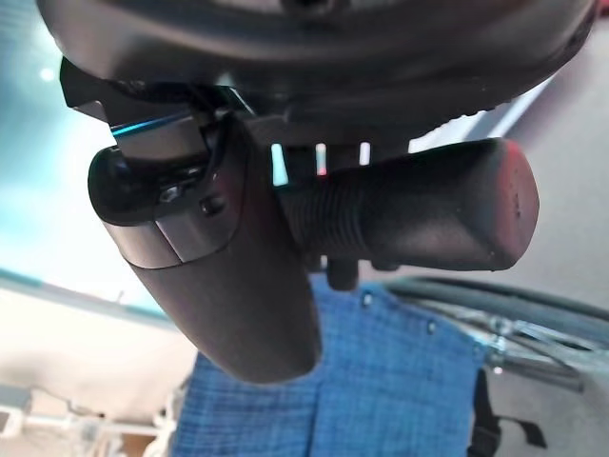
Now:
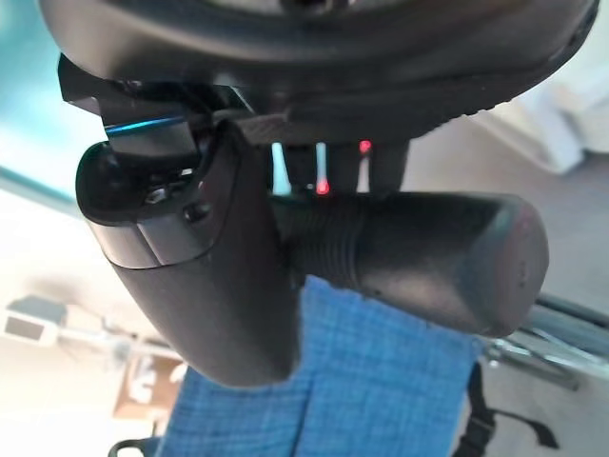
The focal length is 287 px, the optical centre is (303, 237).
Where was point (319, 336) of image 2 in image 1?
hidden
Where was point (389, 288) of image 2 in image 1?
moved
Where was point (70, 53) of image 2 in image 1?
on the gripper
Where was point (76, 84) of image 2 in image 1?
on the gripper
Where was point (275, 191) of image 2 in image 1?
hidden
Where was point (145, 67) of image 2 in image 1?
on the gripper
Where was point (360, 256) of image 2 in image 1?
moved
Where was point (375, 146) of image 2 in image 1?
on the gripper
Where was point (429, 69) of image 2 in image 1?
on the gripper
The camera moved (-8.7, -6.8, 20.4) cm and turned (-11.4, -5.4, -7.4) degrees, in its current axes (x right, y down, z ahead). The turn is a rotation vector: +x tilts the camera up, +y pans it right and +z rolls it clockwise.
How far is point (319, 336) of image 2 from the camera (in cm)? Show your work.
Match in image 1: hidden, so can't triangulate
Depth by eye ≈ 20.0 cm
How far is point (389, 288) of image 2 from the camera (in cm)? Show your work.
Match in image 1: it moved, so can't triangulate
Depth by eye ≈ 8.1 cm
